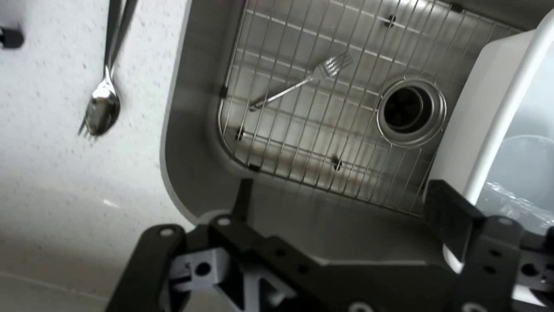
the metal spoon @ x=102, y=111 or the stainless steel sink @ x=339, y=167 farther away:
stainless steel sink
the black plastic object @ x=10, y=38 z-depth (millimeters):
304
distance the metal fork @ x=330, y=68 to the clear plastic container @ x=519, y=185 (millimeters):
378
